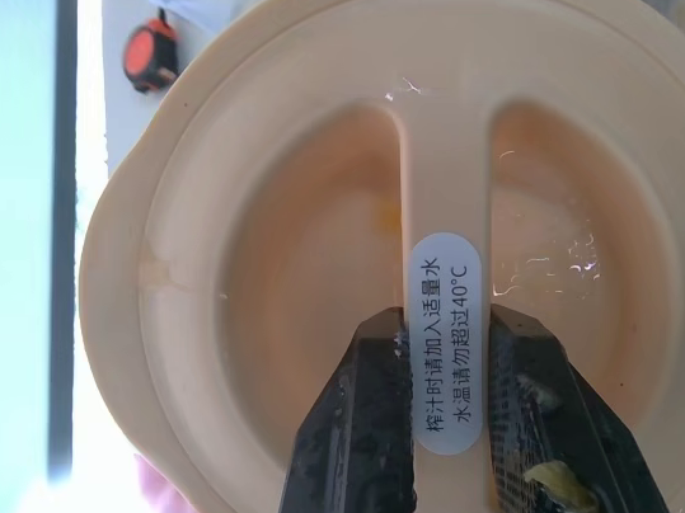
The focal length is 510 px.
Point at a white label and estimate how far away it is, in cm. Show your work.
Position in the image: (445, 290)
Edges: (442, 234), (450, 453)
Apparent size = √((450 − 442)² + (453 − 234)²) = 219 px
Actual size ≈ 4.0 cm
Depth = focal length × actual size ÷ apparent size = 510 × 4.0 ÷ 219 = 9.3 cm
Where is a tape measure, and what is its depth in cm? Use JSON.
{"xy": [159, 55], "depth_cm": 47.7}
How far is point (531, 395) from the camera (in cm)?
6.9
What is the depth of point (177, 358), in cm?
9.9
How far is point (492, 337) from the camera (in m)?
0.089
